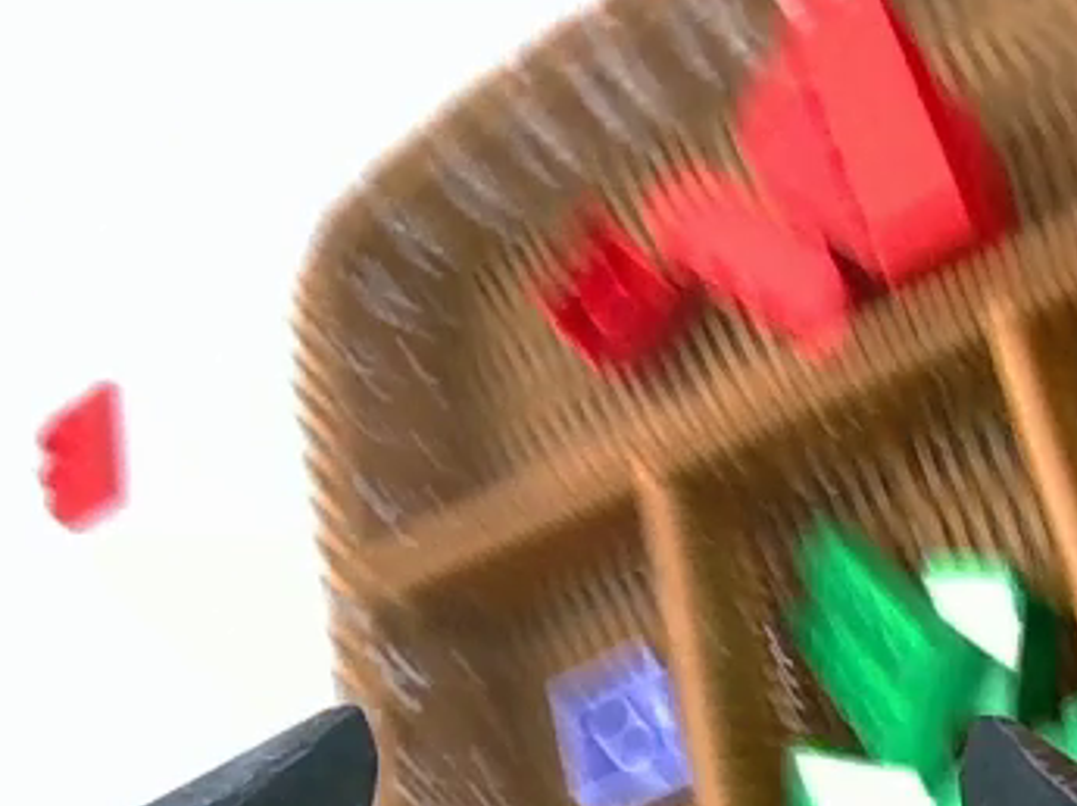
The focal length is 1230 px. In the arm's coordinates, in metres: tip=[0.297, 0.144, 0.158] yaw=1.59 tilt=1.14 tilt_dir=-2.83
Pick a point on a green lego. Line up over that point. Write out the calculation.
Green lego: pixel (900, 673)
Going straight down, the gripper lands at: (1038, 777)
Error right in the image ≈ -0.016 m
Error up in the image ≈ 0.019 m
Image right, in the arm's axes = (cos(yaw), sin(yaw)) = (cos(1.59), sin(1.59)) = (-0.019, 1.000)
Image up, in the arm's axes = (-sin(yaw), cos(yaw)) = (-1.000, -0.019)
Move = error right * image right + error up * image up = -0.016 * (-0.019, 1.000) + 0.019 * (-1.000, -0.019) = (-0.019, -0.016) m
Goal = tip + move = (0.297, 0.144) + (-0.019, -0.016) = (0.278, 0.128) m
Distance to move = sqrt((-0.019)^2 + (-0.016)^2) = 0.025 m
Lined up to begin with (within 0.02 m)? 0.025 >= 0.02, so no
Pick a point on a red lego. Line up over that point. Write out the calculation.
Red lego: pixel (79, 442)
Going straight down, the gripper lands at: (1038, 777)
Error right in the image ≈ -0.382 m
Error up in the image ≈ 0.137 m
Image right, in the arm's axes = (cos(yaw), sin(yaw)) = (cos(1.59), sin(1.59)) = (-0.019, 1.000)
Image up, in the arm's axes = (-sin(yaw), cos(yaw)) = (-1.000, -0.019)
Move = error right * image right + error up * image up = -0.382 * (-0.019, 1.000) + 0.137 * (-1.000, -0.019) = (-0.130, -0.385) m
Goal = tip + move = (0.297, 0.144) + (-0.130, -0.385) = (0.167, -0.241) m
Distance to move = sqrt((-0.130)^2 + (-0.385)^2) = 0.406 m
Lined up to begin with (within 0.02 m)? 0.406 >= 0.02, so no
